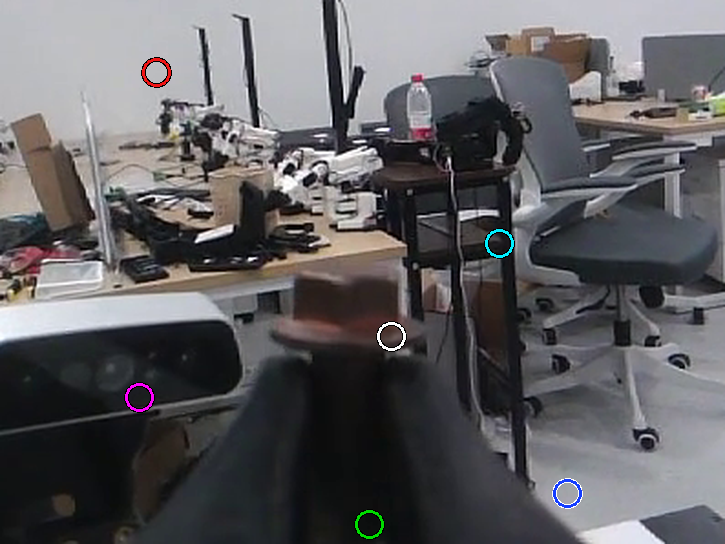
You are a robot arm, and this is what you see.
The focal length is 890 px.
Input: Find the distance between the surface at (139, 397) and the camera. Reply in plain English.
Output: Maybe 0.22 m.
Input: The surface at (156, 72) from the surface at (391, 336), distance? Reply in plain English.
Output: Estimated: 4.16 m.
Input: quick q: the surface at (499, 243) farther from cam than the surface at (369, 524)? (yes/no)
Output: yes
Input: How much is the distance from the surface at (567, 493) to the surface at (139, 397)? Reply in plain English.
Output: Somewhere around 2.16 m.
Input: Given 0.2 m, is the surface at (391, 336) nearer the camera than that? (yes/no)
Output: yes
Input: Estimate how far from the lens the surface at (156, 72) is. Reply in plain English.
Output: 4.06 m.
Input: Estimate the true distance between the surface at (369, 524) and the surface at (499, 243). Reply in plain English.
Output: I get 2.13 m.
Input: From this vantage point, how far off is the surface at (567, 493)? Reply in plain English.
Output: About 2.25 m from the camera.
